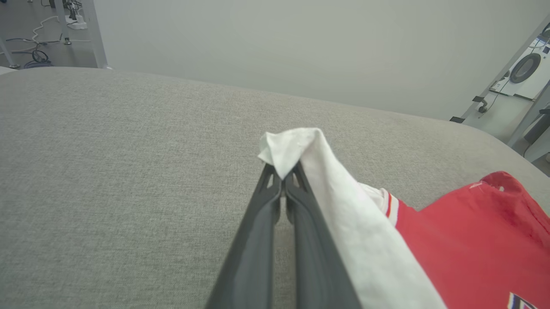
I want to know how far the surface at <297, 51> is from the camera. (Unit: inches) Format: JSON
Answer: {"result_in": 22.3}
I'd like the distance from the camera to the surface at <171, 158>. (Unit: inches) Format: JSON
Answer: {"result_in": 8.3}
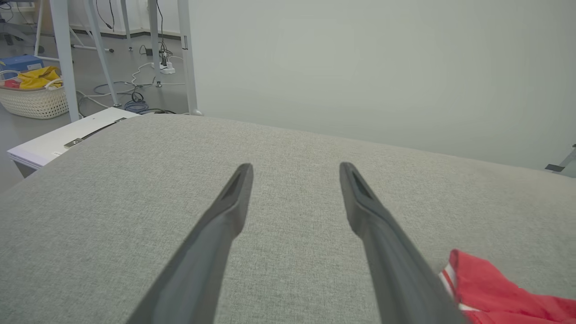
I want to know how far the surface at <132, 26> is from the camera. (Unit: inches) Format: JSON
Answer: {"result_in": 83.8}
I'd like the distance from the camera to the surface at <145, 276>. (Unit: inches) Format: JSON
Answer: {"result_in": 7.0}
